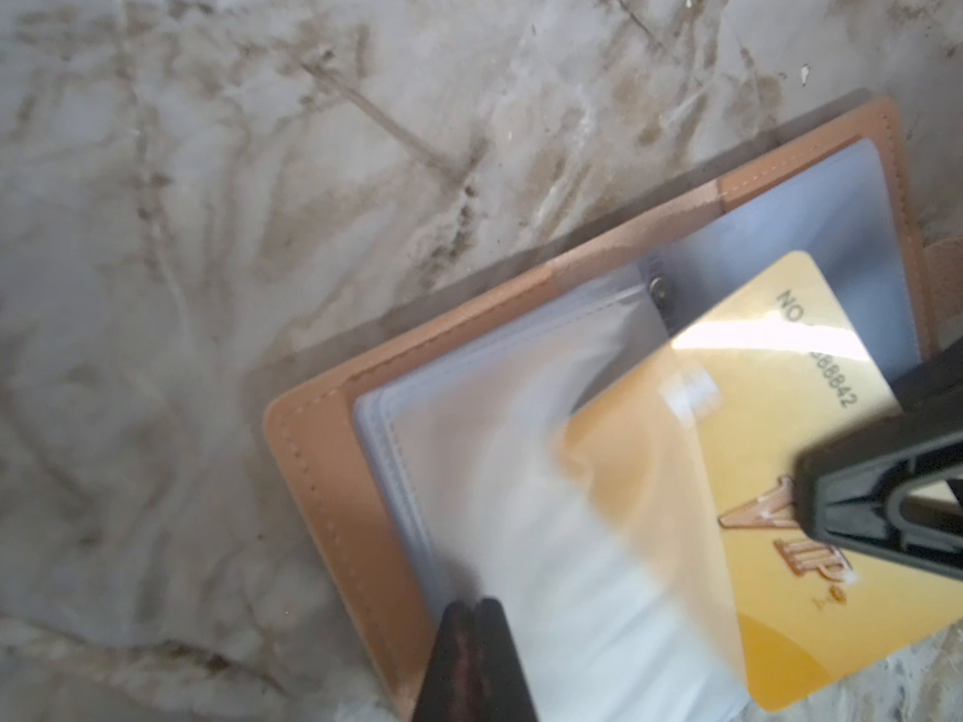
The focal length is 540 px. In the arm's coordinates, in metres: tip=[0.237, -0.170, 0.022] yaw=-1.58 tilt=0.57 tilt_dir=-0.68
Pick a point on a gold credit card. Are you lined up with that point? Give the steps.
Gold credit card: pixel (753, 407)
Where the gripper would land: (452, 599)
Offset right in the image: about 0.050 m
Offset up in the image: about 0.036 m
Image right, in the arm's axes = (cos(yaw), sin(yaw)) = (cos(-1.58), sin(-1.58)) = (-0.009, -1.000)
Image up, in the arm's axes = (-sin(yaw), cos(yaw)) = (1.000, -0.009)
Move = offset right * image right + offset up * image up = 0.050 * (-0.009, -1.000) + 0.036 * (1.000, -0.009) = (0.036, -0.050) m
Target = tip + move = (0.237, -0.170) + (0.036, -0.050) = (0.273, -0.220) m
Length of the move = sqrt(0.036^2 + (-0.050)^2) = 0.062 m
Lined up (within 0.02 m)? 0.062 >= 0.02, so no
